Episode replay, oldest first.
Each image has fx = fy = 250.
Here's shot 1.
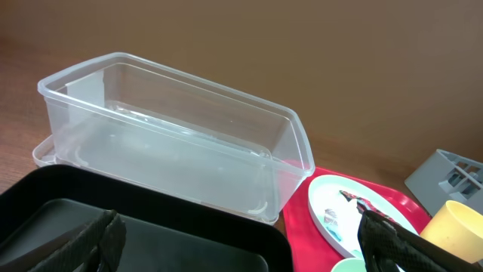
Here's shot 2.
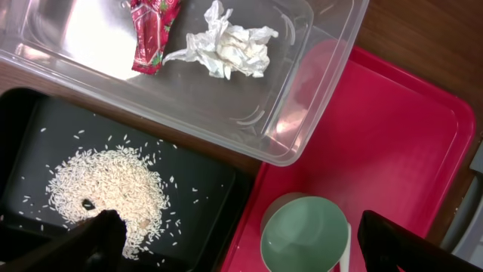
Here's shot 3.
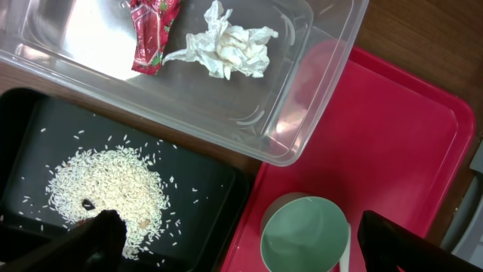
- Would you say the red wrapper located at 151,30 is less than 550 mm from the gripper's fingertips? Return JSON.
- {"answer": true}
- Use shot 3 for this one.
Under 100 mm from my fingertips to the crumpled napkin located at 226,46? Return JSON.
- {"answer": false}
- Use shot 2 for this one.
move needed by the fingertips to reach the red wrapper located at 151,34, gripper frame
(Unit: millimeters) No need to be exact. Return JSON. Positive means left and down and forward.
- {"left_mm": 99, "down_mm": -55, "forward_mm": 218}
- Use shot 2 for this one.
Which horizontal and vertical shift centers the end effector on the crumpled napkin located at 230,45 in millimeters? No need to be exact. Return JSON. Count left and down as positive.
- {"left_mm": 12, "down_mm": -44}
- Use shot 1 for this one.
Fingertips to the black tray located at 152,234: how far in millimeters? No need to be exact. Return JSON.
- {"answer_mm": 202}
